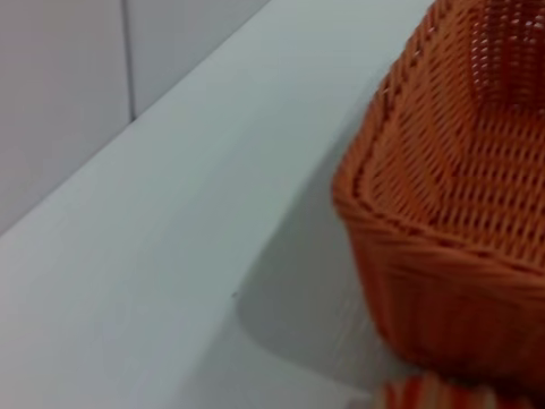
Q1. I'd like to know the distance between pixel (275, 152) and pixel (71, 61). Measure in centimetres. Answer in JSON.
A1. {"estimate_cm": 13.1}

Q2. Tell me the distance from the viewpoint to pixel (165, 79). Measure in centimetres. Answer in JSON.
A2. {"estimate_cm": 46.3}

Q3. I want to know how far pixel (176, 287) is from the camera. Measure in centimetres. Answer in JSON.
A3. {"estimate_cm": 34.4}

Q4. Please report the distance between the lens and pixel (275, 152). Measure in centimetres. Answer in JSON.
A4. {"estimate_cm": 42.8}

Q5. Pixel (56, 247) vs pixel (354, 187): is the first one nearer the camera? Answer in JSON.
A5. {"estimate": false}

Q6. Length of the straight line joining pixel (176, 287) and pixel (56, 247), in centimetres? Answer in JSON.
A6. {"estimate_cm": 6.9}

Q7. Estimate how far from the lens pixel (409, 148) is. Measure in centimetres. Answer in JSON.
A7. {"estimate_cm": 34.9}

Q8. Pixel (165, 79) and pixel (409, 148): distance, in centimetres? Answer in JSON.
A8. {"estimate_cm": 18.8}

